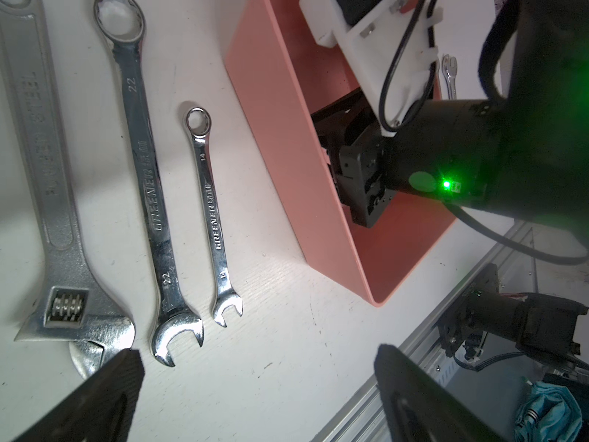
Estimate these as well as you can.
side-to-side offset of the adjustable wrench at (45, 172) from fingertips
left: 0.137 metres

What is the projected distance from the fingertips to the adjustable wrench at (45, 172) along the approach direction?
0.090 metres

Figure out if the end effector must move up or down in its own image frame to point at the adjustable wrench at (45, 172).
up

